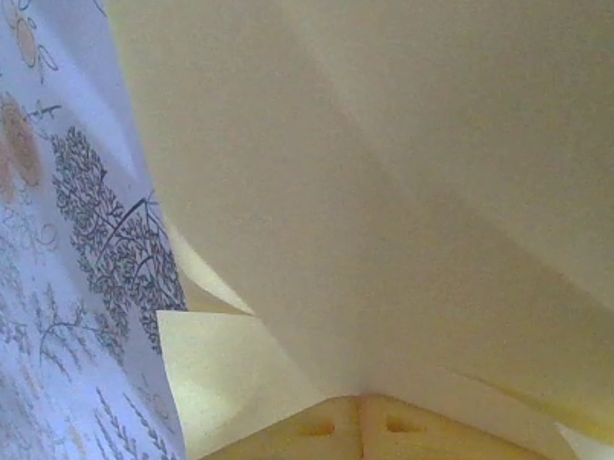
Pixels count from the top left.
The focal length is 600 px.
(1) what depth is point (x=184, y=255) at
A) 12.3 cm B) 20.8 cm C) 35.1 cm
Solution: A
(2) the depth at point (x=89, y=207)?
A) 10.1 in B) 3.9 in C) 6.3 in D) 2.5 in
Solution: C
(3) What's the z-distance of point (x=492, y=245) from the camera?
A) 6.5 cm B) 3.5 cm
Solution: A
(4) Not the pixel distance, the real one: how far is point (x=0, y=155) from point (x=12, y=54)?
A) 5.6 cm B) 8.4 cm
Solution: A
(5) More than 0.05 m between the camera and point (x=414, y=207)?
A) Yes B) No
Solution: A
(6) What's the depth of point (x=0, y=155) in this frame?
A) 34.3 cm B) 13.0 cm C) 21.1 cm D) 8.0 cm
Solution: C
